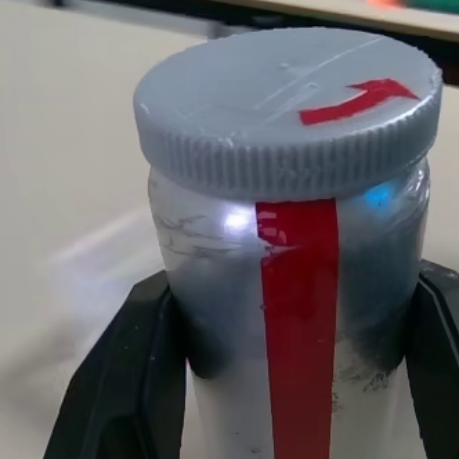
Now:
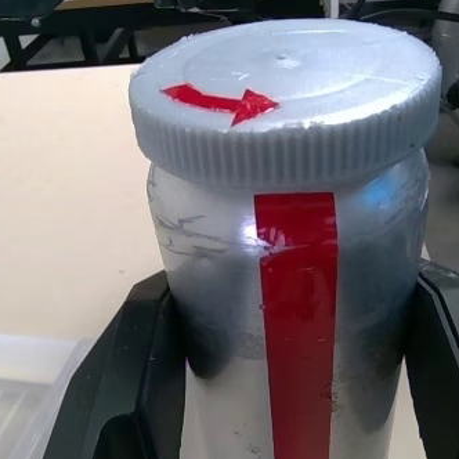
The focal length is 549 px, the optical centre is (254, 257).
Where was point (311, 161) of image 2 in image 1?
moved
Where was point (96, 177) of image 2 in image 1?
hidden
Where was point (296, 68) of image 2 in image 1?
moved
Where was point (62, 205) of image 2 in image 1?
hidden
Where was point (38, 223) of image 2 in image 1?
hidden
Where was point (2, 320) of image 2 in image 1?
hidden
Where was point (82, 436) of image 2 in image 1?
on the gripper
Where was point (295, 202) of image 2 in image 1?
moved
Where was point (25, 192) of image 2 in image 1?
hidden
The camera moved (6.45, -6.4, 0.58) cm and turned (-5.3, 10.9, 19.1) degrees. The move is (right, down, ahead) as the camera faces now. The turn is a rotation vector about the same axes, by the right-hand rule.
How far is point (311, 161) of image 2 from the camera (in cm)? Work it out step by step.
In image 1: it moved, so can't triangulate
Depth ≈ 7.5 cm
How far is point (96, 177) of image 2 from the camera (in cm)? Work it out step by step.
In image 1: hidden, so can't triangulate
Depth ≈ 46.4 cm
